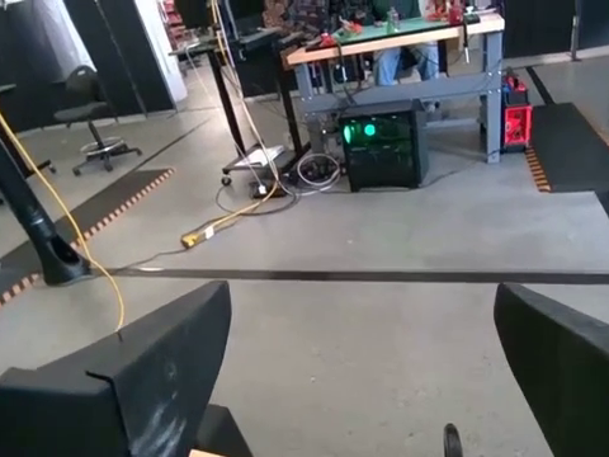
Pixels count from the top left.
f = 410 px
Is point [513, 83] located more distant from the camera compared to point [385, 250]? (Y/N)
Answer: Y
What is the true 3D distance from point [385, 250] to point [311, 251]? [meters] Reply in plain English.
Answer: Approximately 0.39 meters.
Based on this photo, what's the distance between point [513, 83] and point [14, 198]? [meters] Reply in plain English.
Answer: About 2.98 meters.
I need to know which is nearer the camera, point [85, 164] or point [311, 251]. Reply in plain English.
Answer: Point [311, 251] is closer to the camera.
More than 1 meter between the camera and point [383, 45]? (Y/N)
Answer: Y
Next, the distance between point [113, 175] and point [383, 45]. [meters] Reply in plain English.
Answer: It comes to 2.87 meters.
